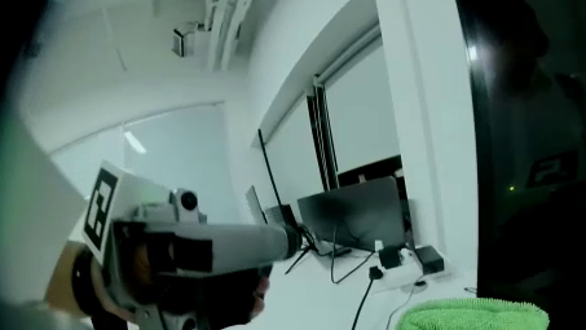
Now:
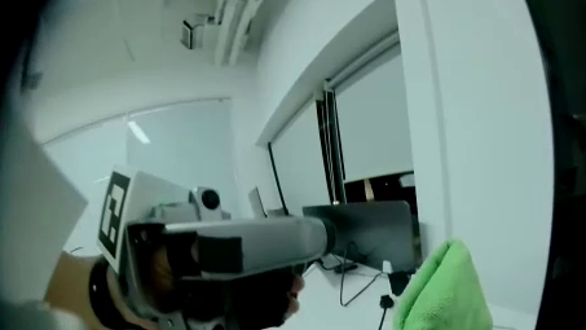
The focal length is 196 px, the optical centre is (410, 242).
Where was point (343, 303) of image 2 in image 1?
[334, 281]
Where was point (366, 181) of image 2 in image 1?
[359, 172]
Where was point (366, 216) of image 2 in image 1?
[358, 201]
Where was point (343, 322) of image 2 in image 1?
[333, 299]
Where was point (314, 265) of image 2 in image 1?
[309, 253]
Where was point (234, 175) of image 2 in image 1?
[231, 176]
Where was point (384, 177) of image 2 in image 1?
[375, 164]
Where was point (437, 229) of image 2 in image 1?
[426, 206]
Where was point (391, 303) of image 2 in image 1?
[380, 275]
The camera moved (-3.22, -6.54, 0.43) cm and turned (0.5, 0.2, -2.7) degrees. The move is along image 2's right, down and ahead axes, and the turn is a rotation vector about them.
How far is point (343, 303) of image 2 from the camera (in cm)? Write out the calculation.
In image 1: (334, 281)
Lens distortion: small
With the camera's turn undone = (334, 281) rotated by (-0.5, -0.2, 2.7) degrees = (331, 279)
Shift in y = 279 - 303 = -24 px
Pixels from centre = 279 - 242 = 37 px
Depth = (focal length · move down - pixels from centre · move ahead) / shift = (196 · (-6.54) - 37 · 0.43) / (-24) = (-1281.84 - 15.91) / (-24) = -1297.75 / (-24) = 54.1 cm
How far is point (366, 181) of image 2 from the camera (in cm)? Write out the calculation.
In image 1: (359, 172)
Lens distortion: small
With the camera's turn undone = (359, 172) rotated by (-0.5, -0.2, 2.7) degrees = (362, 172)
Shift in y = 172 - 181 = -9 px, too small to triangulate
Estimated depth ≈ 102.9 cm
